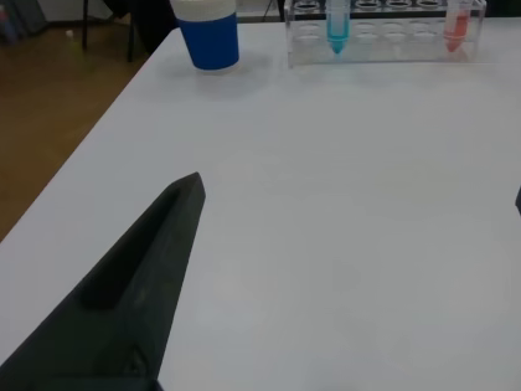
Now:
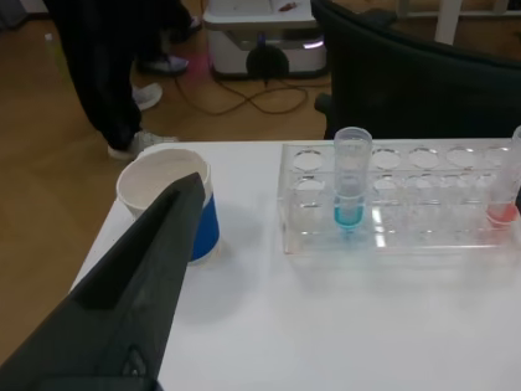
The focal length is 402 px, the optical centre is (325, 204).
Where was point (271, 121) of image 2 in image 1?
hidden
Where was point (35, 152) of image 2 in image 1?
[54, 130]
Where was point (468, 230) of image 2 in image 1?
[429, 45]
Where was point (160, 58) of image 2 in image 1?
hidden
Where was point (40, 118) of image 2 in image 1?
[59, 104]
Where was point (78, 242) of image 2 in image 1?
hidden
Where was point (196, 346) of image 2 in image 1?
[223, 107]
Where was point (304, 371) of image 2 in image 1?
[305, 115]
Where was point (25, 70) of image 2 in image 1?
[45, 66]
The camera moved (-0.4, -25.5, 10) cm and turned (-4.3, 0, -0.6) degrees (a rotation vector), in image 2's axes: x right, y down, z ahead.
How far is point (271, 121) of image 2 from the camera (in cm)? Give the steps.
In image 1: hidden, so can't triangulate
Estimated depth ~ 174.1 cm
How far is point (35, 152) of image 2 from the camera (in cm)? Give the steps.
In image 1: (54, 130)
Lens distortion: small
Without the rotation = (54, 130) rotated by (4.3, 0, 0.6) degrees = (50, 95)
Parallax in y = 95 - 152 = -57 px
Pixels from centre = 95 - 204 = -109 px
Depth = (focal length * move down - pixels from centre * move ahead) / parallax = (402 * (-25.5) - (-109) * 10) / (-57) = (-10251 - (-1090)) / (-57) = -9161 / (-57) = 160.7 cm
